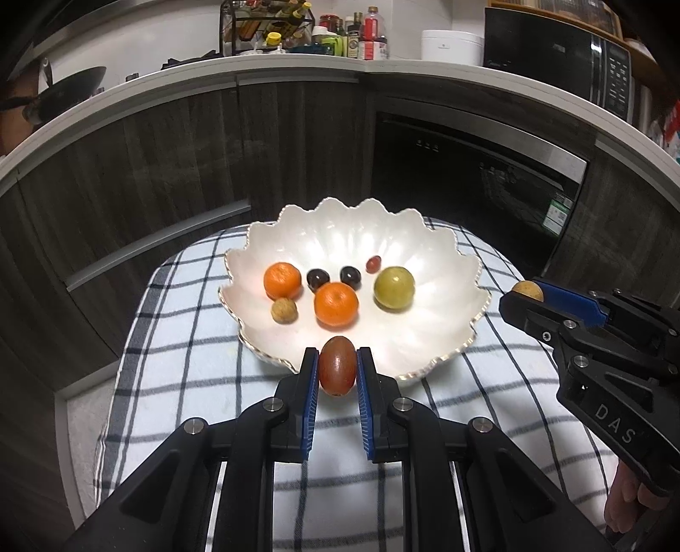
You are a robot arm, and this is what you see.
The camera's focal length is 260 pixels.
Prompt: closest to cam between the spot at pixel <298, 383> and the spot at pixel <464, 334>?
Response: the spot at pixel <298, 383>

Prompt: closest to cam between the spot at pixel <425, 420> and the spot at pixel <410, 295>?
Response: the spot at pixel <425, 420>

Prompt: closest to cam between the spot at pixel <117, 263> and the spot at pixel <348, 336>?
Response: the spot at pixel <348, 336>

Prompt: Between the spot at pixel <348, 336> and the spot at pixel <410, 295>, how far is it?
Response: 8 centimeters

Prompt: Give me the depth of the spot at pixel <498, 222>.
Response: 52 centimeters

Prompt: distance the spot at pixel <498, 222> and the spot at pixel <464, 334>
Response: 45 centimeters

Prompt: Give me the direct distance from the spot at pixel <298, 383> to the spot at pixel <117, 263>.
Response: 69 centimeters

